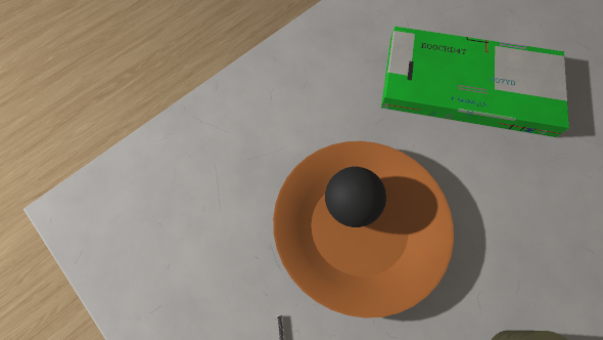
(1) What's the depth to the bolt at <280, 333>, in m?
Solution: 0.346m from the camera.
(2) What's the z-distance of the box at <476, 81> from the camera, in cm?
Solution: The box at <476, 81> sits about 42.6cm away.
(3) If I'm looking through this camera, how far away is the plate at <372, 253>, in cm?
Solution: 37.5cm, roughly.
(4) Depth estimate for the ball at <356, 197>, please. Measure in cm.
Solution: Estimated at 33.7cm.
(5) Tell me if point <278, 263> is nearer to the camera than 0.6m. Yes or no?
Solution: Yes.
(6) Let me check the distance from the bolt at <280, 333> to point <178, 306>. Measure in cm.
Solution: roughly 9.9cm
